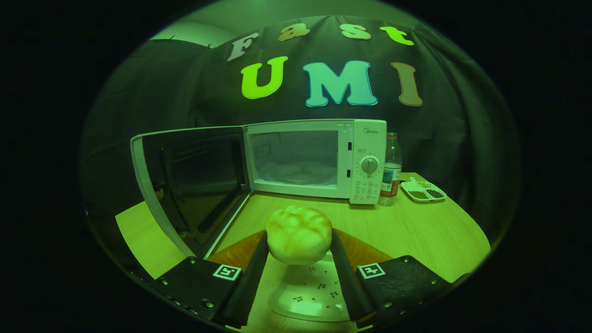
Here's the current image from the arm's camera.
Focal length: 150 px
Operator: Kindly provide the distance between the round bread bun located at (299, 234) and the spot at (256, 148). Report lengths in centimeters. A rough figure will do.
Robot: Around 36 centimeters
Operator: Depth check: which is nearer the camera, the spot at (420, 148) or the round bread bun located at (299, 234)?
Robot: The round bread bun located at (299, 234)
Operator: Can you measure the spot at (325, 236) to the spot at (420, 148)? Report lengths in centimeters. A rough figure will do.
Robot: Around 73 centimeters
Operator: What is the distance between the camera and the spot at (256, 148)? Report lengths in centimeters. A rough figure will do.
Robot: Around 43 centimeters
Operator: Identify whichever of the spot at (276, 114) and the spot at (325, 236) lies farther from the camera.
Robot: The spot at (276, 114)
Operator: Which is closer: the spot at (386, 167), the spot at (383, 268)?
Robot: The spot at (383, 268)
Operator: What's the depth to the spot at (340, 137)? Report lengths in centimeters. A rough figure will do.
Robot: Around 33 centimeters
